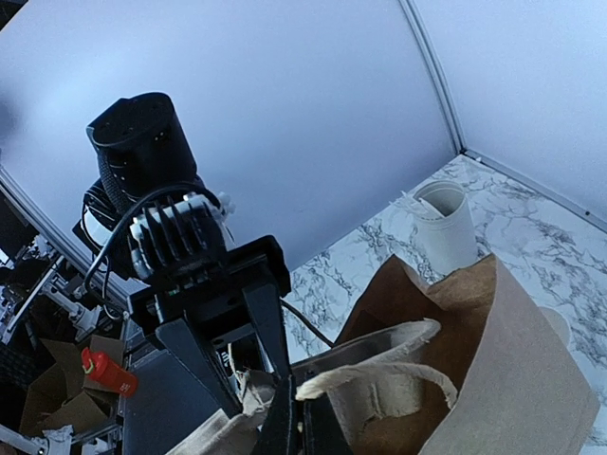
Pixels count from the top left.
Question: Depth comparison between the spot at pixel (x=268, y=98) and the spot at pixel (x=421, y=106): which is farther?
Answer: The more distant is the spot at pixel (x=421, y=106).

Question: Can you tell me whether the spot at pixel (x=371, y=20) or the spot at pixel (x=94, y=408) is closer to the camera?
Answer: The spot at pixel (x=371, y=20), by the look of it.

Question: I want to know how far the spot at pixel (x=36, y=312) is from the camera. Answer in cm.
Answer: 268.5 centimetres from the camera.

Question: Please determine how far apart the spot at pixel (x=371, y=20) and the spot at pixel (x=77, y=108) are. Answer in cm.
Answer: roughly 69.3 centimetres

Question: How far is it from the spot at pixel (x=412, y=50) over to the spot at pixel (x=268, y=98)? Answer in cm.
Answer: My estimate is 39.2 centimetres.

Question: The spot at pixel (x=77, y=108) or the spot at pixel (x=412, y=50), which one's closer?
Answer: The nearer one is the spot at pixel (x=77, y=108).

